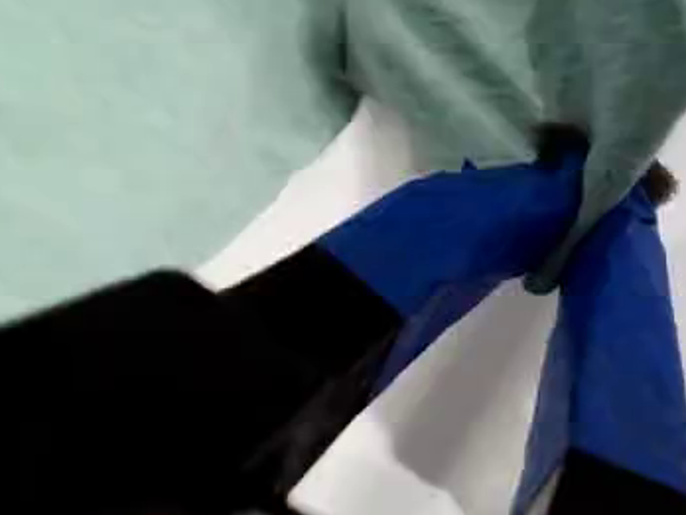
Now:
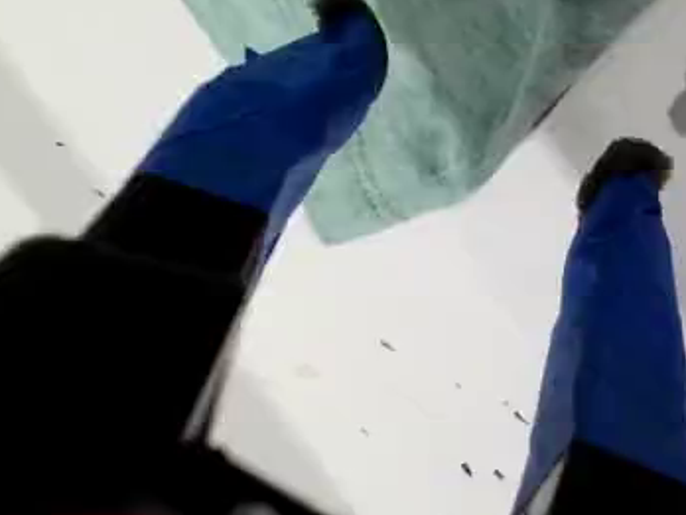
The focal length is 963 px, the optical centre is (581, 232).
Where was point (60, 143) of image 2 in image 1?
out of view
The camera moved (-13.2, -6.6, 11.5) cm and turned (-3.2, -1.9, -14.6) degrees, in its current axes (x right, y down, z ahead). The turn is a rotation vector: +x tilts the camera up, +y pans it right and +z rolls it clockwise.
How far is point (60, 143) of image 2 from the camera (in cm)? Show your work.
Same point in image 1: out of view, so can't triangulate
Depth ≈ 23.6 cm
